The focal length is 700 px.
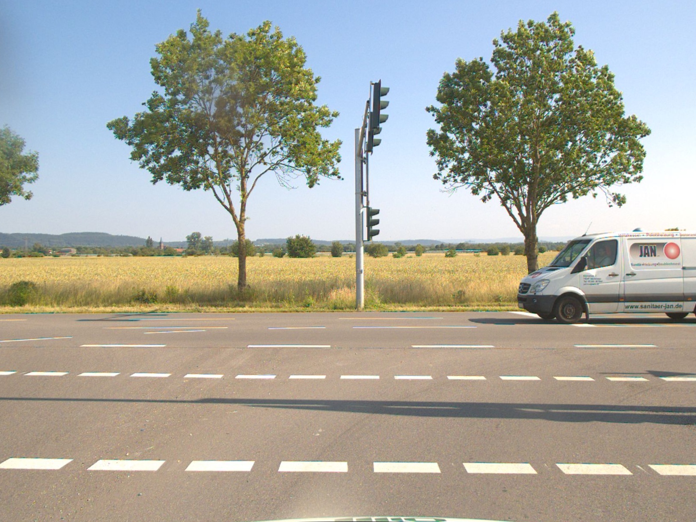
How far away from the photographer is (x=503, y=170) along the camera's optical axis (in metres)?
32.8

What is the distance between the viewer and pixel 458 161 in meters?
32.5

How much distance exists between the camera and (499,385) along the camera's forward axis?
8539 millimetres

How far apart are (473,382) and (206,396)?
3.27 meters

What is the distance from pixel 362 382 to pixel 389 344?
4.29 meters

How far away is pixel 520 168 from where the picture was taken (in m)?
32.5

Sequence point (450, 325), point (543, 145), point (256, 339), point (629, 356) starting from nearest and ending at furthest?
point (629, 356), point (256, 339), point (450, 325), point (543, 145)

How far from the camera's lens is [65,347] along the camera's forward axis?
12558 mm

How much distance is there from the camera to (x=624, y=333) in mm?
14966

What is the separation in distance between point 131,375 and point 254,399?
2354 mm

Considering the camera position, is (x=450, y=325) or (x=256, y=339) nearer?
(x=256, y=339)

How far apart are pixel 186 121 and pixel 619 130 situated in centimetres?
2059

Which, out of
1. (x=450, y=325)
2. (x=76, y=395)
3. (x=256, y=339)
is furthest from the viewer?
(x=450, y=325)

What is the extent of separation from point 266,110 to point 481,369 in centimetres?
2706

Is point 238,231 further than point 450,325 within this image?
Yes

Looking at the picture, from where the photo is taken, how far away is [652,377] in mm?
9164

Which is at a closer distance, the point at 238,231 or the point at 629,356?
the point at 629,356

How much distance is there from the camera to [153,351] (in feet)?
39.5

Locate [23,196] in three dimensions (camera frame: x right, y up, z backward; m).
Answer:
(-16.57, 3.13, -35.92)

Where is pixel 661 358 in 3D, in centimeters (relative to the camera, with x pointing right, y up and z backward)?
(489, -145, -1092)

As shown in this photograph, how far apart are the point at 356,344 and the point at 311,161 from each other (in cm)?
1967

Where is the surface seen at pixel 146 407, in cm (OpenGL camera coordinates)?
(-208, -144, -729)

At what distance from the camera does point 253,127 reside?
100 ft
